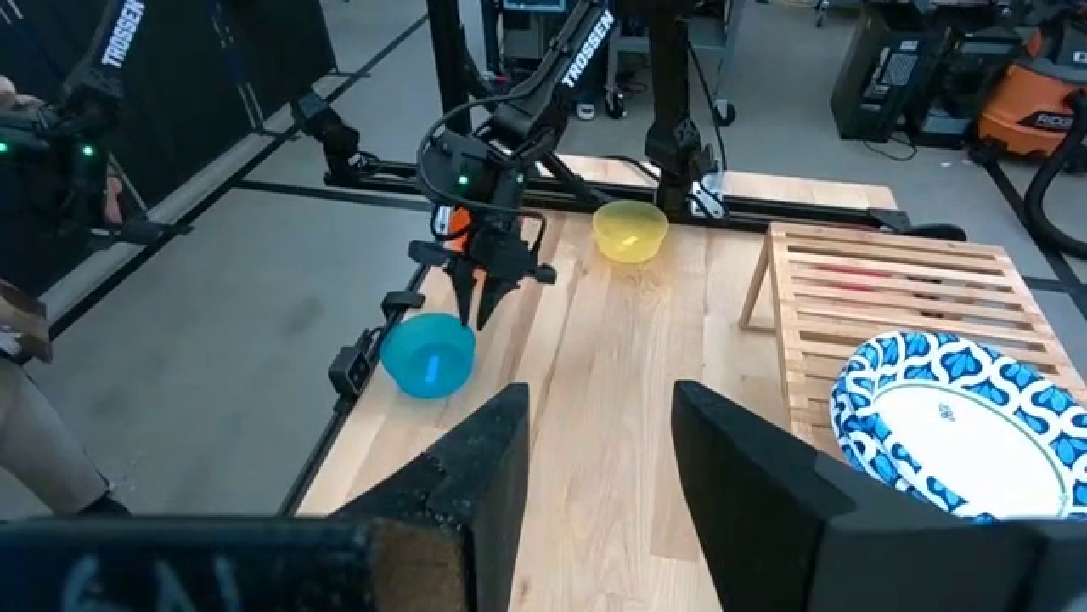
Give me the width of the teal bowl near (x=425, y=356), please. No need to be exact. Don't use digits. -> one hundred thirteen millimetres
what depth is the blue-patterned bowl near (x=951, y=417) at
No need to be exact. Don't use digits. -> four hundred twenty-nine millimetres
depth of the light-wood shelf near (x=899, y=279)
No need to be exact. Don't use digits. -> five hundred sixty-nine millimetres
